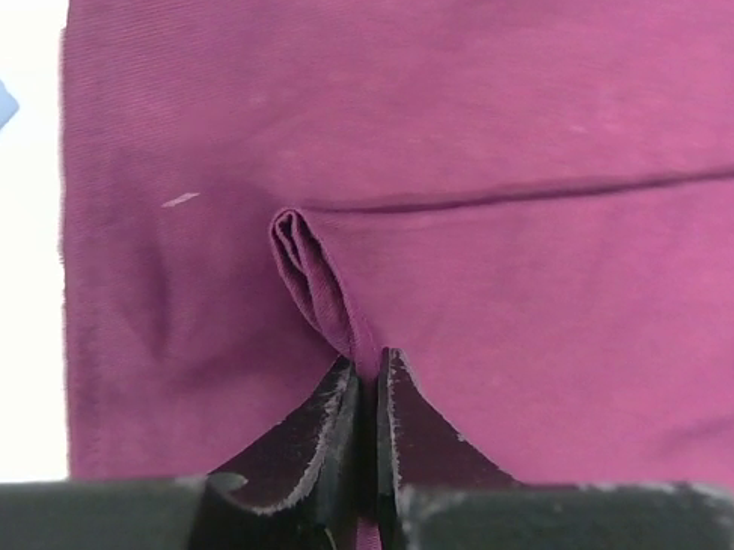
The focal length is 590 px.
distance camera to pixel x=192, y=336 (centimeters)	15
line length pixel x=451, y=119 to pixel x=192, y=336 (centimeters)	8
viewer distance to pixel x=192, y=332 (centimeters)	15
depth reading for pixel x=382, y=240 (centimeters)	15
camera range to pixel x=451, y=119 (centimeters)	15
